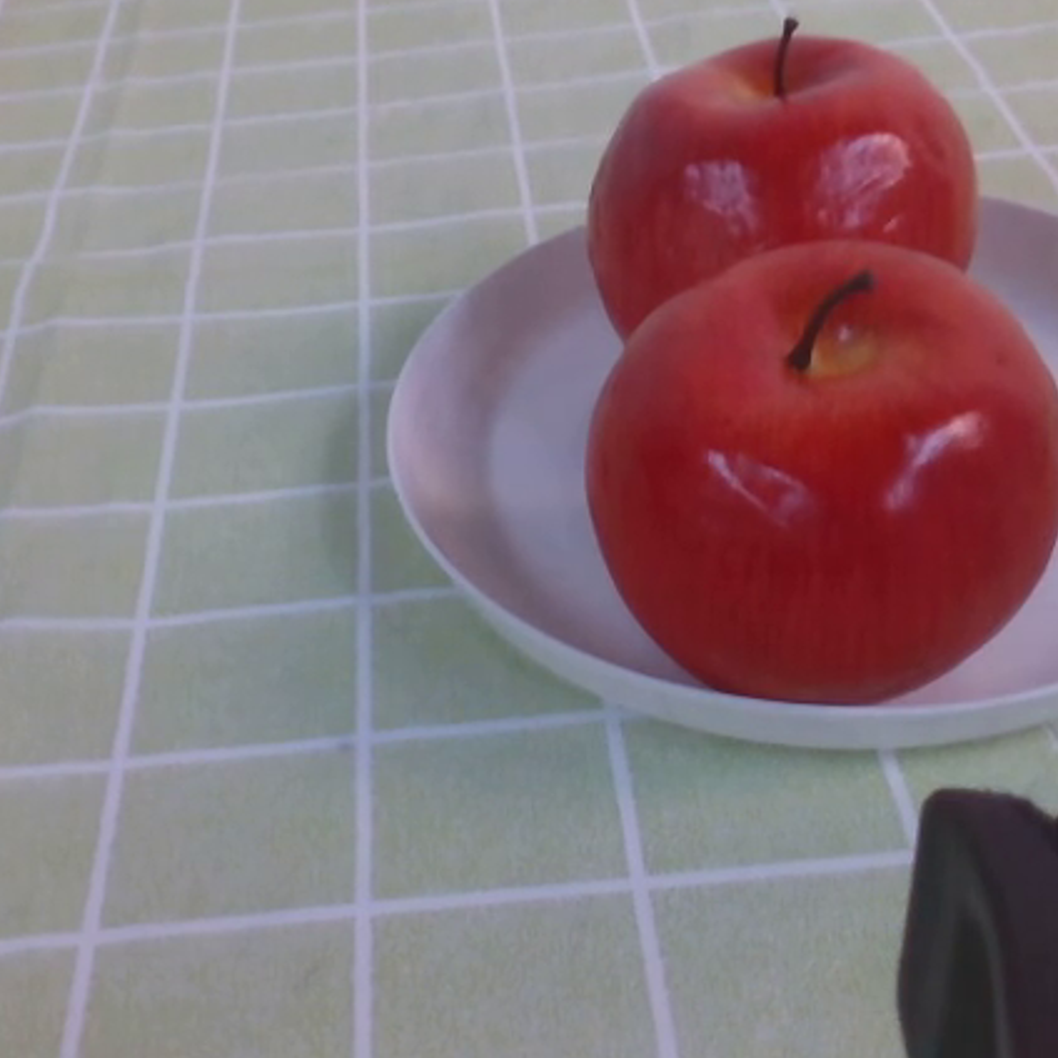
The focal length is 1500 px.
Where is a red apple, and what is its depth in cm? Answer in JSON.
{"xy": [827, 450], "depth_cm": 23.2}
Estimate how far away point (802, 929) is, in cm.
24.5
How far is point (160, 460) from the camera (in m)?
0.360
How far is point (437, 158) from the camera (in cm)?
45.9
